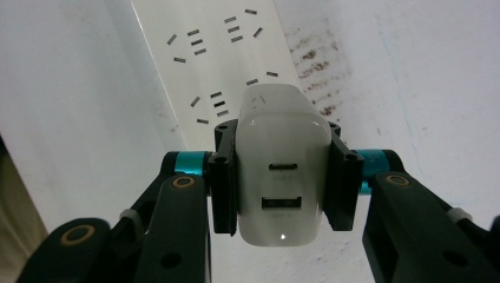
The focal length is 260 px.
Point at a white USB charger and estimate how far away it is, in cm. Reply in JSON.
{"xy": [282, 195], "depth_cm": 9.2}
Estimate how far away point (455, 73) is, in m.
0.205
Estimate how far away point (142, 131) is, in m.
0.195
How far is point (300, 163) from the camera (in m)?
0.089
